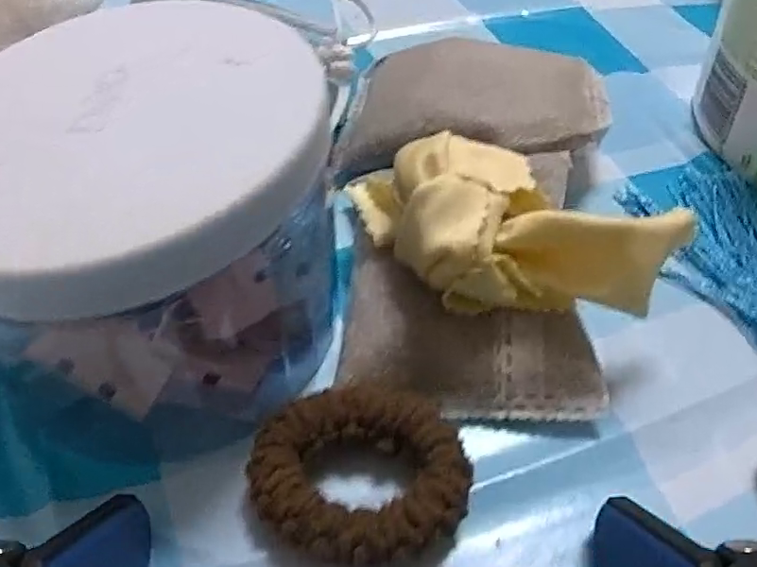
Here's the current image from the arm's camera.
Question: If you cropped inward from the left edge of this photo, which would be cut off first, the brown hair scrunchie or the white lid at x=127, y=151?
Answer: the white lid

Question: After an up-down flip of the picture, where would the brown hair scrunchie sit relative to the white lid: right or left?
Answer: right

